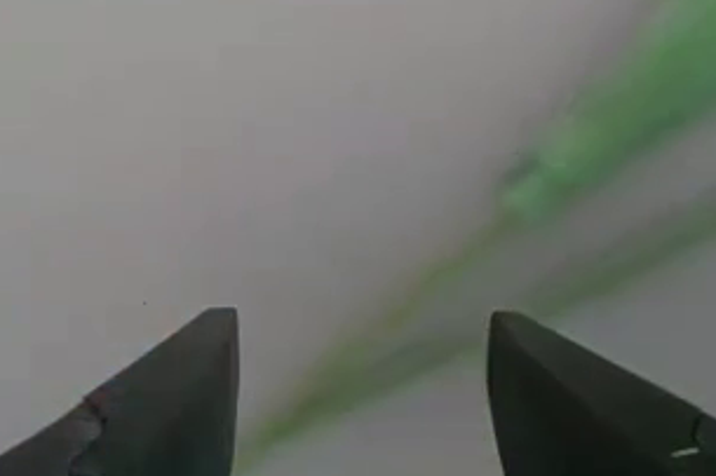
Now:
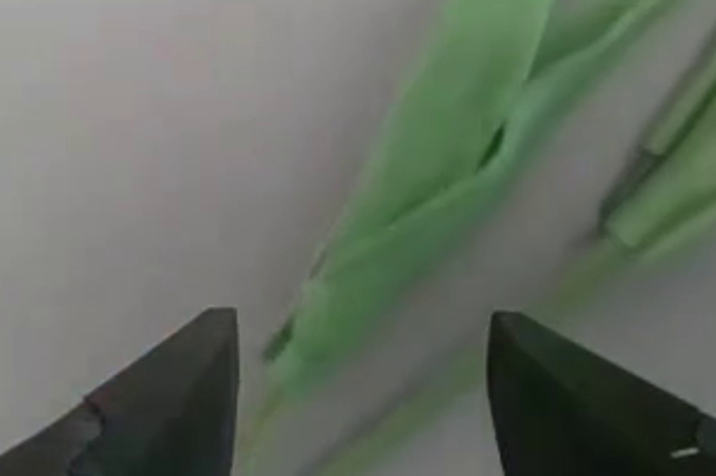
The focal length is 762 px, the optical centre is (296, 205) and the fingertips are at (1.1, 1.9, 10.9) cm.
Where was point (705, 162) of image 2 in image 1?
out of view
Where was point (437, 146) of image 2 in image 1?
out of view
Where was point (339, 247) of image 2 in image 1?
[597, 89]
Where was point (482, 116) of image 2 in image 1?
out of view
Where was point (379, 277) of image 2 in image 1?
[635, 117]
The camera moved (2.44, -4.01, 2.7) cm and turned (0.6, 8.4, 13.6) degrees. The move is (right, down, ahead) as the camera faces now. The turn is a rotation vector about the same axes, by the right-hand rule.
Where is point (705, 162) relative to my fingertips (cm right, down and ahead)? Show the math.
In image 1: out of view, so can't triangulate
Depth ≈ 12.8 cm
Right of the camera = (x - centre x) * depth / focal length = (705 - 296) * 12.8 / 762 = 6.9 cm
Down from the camera = (y - centre y) * depth / focal length = (162 - 205) * 12.8 / 762 = -0.7 cm
Offset = (right, down, depth) - fingertips = (6.9, -0.7, 12.8) - (1.1, 1.9, 10.9) = (5.8, -2.6, 1.9) cm
Between the fingers? no
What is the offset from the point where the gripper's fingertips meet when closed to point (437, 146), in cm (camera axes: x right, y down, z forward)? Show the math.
In image 1: out of view, so can't triangulate
Depth ≈ 12.4 cm
Right of the camera = (x - centre x) * depth / focal length = (437 - 296) * 12.4 / 762 = 2.3 cm
Down from the camera = (y - centre y) * depth / focal length = (146 - 205) * 12.4 / 762 = -1.0 cm
Offset = (right, down, depth) - fingertips = (2.3, -1.0, 12.4) - (1.1, 1.9, 10.9) = (1.2, -2.9, 1.5) cm
Between the fingers? no
